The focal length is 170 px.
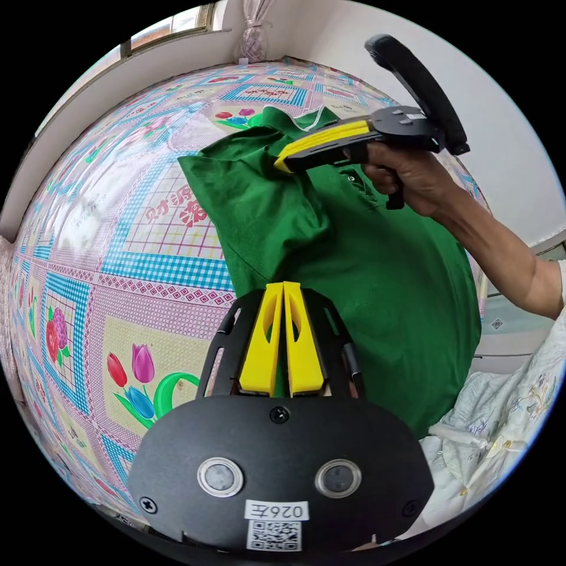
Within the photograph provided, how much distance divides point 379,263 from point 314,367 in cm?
17.9

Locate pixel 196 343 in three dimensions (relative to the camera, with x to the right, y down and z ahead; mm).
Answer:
(-95, 59, 155)

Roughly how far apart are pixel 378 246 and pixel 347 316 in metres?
0.107

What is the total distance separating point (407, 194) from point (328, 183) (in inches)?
4.36

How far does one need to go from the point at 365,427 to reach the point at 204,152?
34.1 centimetres

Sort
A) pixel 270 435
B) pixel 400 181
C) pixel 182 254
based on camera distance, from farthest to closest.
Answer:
pixel 182 254 → pixel 400 181 → pixel 270 435

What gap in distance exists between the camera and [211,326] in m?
0.161

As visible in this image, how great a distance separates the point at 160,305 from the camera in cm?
15.6

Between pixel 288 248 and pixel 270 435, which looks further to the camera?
pixel 288 248

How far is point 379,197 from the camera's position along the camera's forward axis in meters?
0.215

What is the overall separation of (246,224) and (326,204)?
10.5cm

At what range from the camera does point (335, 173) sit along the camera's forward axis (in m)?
0.212

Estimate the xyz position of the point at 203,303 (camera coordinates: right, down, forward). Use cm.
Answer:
(-9.0, 1.6, 16.4)

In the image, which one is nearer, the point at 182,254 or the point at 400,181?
the point at 400,181

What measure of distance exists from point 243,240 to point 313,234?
3.00 inches

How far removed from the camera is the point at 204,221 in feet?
0.598

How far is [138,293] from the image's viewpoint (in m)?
0.153

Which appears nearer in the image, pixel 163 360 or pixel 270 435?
pixel 270 435

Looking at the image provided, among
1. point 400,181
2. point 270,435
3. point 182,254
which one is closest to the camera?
point 270,435

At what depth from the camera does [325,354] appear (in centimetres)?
7.4

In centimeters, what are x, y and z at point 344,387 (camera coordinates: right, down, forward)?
(2.5, 4.2, 6.0)

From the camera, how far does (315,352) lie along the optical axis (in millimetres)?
75

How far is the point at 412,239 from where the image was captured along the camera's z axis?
8.48 inches
